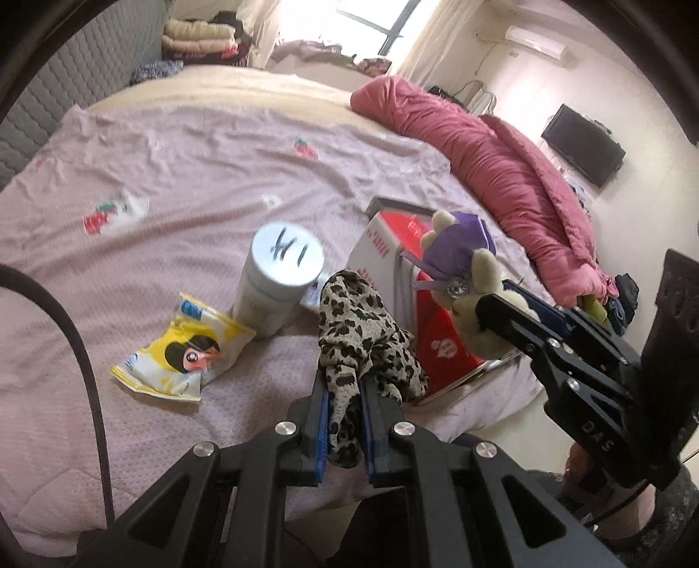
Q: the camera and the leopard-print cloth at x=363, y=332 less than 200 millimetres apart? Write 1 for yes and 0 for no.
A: 1
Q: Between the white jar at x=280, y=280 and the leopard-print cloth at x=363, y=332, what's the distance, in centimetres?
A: 6.5 centimetres
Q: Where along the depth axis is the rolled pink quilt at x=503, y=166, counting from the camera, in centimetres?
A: 73.2 centimetres
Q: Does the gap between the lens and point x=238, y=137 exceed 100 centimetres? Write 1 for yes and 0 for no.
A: 0
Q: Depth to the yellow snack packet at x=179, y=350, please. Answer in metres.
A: 0.165 metres
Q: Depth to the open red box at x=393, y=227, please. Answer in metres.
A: 0.256 metres
